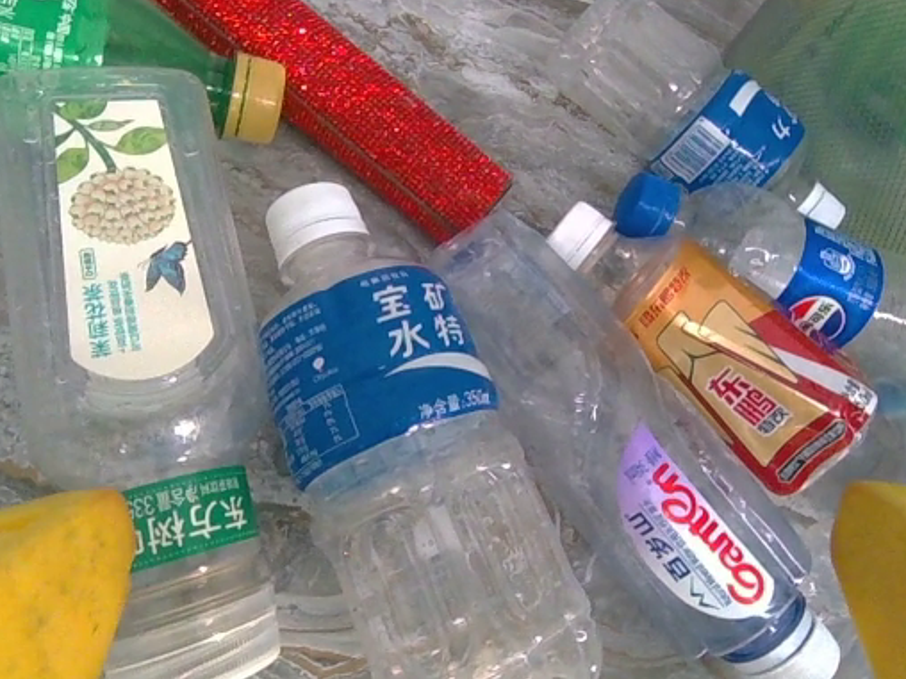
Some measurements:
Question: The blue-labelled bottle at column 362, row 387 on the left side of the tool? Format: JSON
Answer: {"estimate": true}

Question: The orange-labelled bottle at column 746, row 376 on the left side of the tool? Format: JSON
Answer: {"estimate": false}

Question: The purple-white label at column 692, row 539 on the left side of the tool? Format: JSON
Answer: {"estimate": false}

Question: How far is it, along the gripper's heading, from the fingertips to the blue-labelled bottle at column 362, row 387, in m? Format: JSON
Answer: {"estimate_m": 0.082}

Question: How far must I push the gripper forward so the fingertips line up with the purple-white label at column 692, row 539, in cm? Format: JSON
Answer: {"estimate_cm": 8.5}

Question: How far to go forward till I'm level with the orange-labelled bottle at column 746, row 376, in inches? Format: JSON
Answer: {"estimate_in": 5.4}

